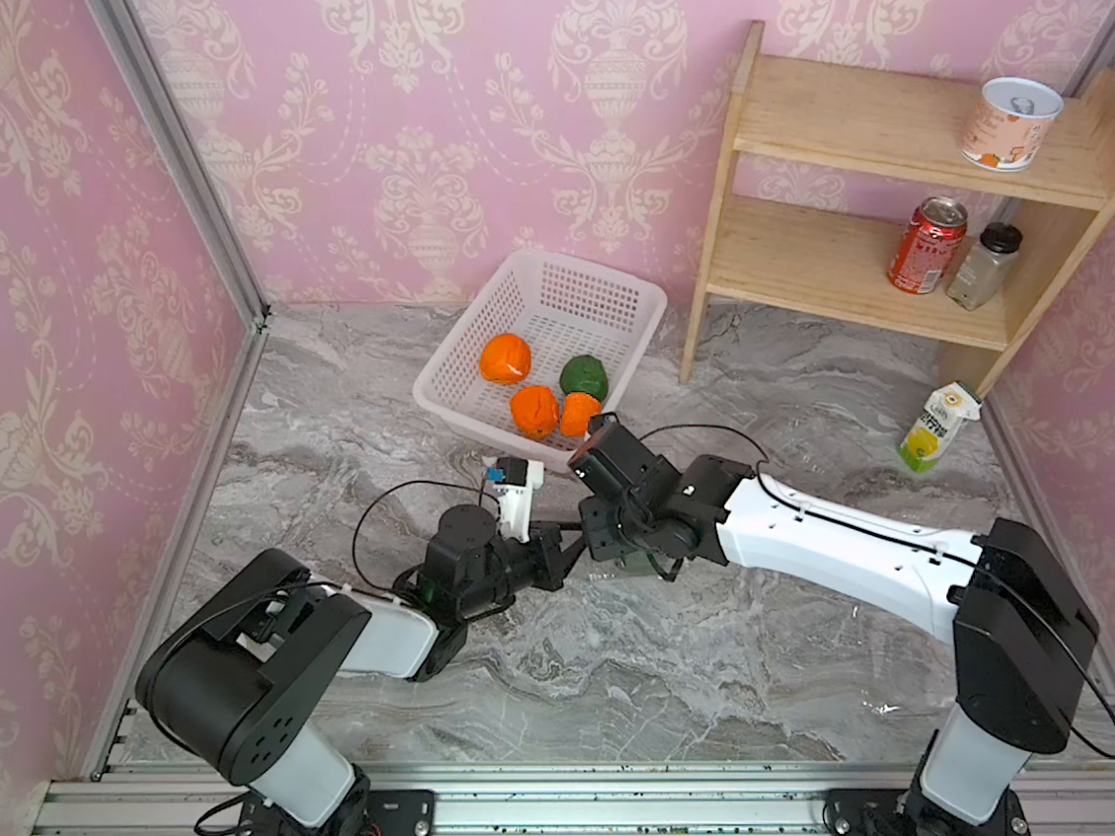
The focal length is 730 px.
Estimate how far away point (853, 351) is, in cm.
117.3
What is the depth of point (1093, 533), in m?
0.96
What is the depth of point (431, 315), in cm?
122.4
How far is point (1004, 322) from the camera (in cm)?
92.0
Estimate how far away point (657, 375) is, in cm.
114.7
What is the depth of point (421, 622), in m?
0.66
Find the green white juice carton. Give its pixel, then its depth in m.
(947, 410), 0.935 m
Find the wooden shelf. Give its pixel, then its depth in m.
(929, 268), 0.904 m
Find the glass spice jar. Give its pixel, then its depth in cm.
(976, 282), 89.8 cm
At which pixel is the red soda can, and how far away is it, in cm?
(921, 258), 89.8 cm
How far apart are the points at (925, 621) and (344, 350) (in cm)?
93.4
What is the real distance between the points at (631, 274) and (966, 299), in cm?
45.9
